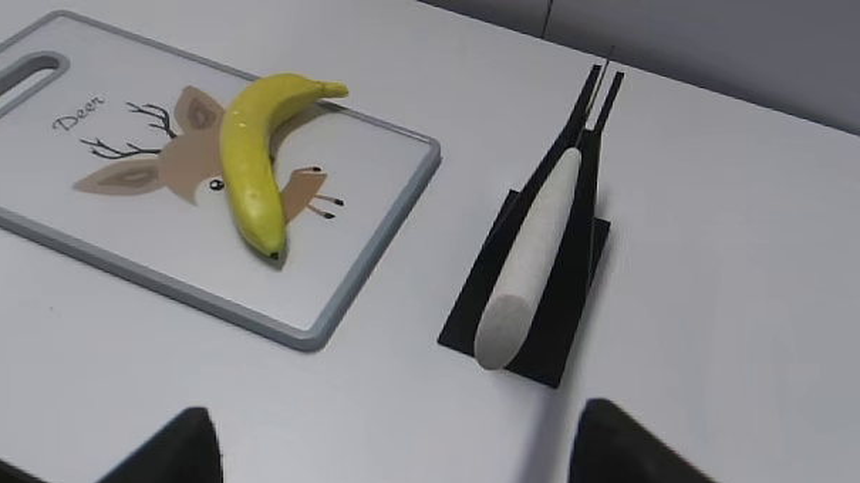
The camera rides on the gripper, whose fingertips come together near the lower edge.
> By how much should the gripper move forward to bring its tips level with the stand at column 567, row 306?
0.310 metres
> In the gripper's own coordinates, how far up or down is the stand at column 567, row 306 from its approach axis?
0.108 metres down
